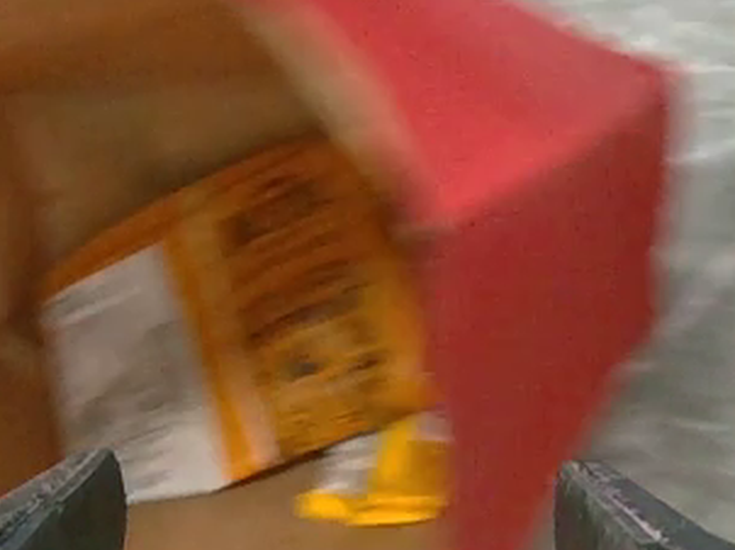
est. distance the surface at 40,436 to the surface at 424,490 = 17.5 cm.
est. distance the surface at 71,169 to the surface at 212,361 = 13.7 cm.
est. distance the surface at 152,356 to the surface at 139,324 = 1.7 cm.
